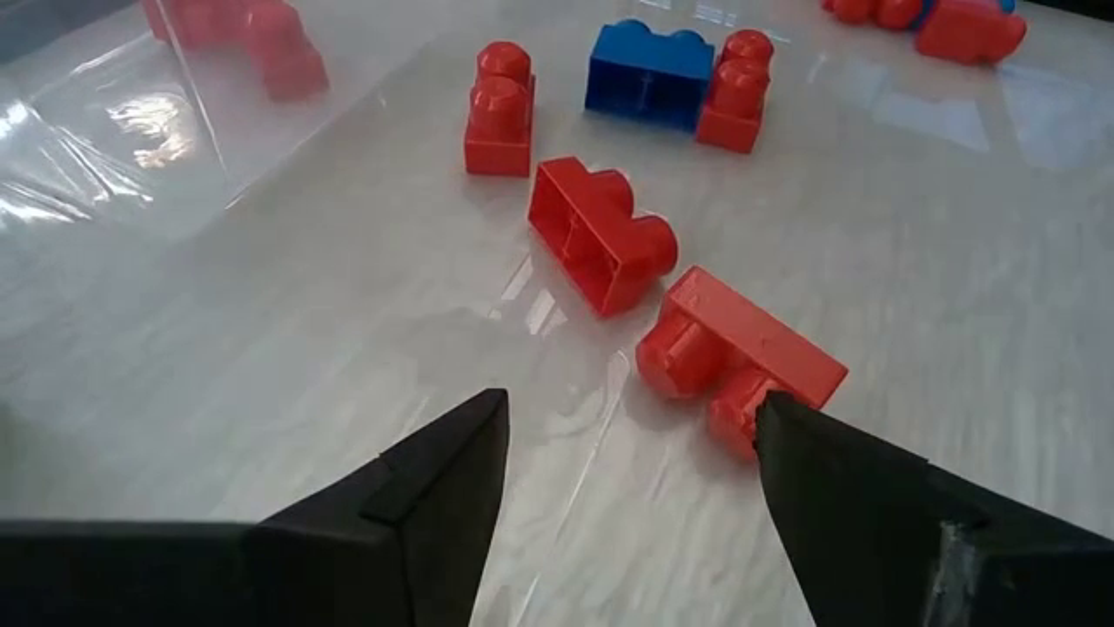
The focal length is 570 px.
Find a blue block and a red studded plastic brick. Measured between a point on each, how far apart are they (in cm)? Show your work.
Blue block: at (648, 68), depth ~ 28.4 cm
Red studded plastic brick: at (500, 114), depth ~ 25.8 cm
Offset across the image ~ 7.9 cm
Depth offset = 28.4 - 25.8 = 2.6 cm
Total distance = sqrt(offset across the image**2 + depth offset**2) = sqrt(7.9**2 + 2.6**2) = 8.3 cm
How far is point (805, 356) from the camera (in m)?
0.18
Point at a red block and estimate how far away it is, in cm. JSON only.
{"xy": [613, 249], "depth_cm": 20.7}
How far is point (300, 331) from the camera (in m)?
0.22
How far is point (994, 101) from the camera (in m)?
0.36
